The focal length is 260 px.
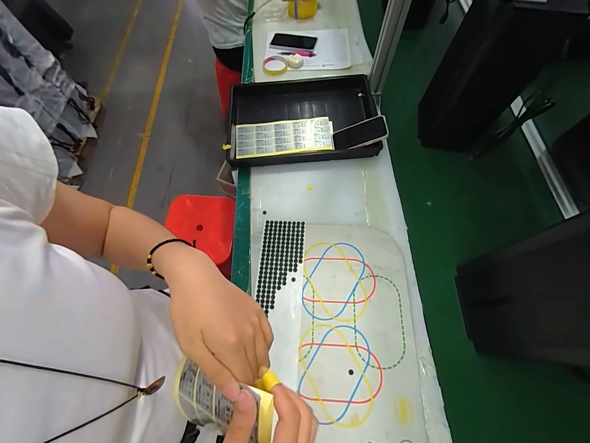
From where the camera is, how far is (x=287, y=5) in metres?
1.00

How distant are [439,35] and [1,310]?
4.347ft

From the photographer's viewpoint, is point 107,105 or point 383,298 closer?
point 383,298

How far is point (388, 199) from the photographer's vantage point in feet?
2.23

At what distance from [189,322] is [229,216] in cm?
74.9

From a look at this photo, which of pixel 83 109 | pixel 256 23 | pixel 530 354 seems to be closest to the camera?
pixel 530 354

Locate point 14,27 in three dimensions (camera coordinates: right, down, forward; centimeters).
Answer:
(-130.6, -90.4, 122.1)

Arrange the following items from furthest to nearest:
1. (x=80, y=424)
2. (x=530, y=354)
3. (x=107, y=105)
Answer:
(x=107, y=105)
(x=530, y=354)
(x=80, y=424)

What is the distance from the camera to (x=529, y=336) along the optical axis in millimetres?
407

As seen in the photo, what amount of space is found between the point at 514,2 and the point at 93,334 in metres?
0.75

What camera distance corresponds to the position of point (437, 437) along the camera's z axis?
0.48 meters

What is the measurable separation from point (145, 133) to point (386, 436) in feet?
6.60

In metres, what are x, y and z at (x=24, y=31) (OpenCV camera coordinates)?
(-1.331, -0.932, 1.289)

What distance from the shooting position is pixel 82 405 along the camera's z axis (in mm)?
187

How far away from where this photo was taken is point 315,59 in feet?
2.96

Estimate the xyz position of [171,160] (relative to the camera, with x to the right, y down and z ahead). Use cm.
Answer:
(-81.4, -40.3, 172.8)

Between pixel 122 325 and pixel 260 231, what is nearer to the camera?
pixel 122 325

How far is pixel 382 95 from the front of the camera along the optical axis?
797 millimetres

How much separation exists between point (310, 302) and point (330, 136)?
0.47 m

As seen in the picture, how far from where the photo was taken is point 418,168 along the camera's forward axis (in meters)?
0.81

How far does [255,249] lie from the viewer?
0.65 metres

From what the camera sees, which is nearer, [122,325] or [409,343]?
[122,325]

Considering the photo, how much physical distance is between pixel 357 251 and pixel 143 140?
1758 mm
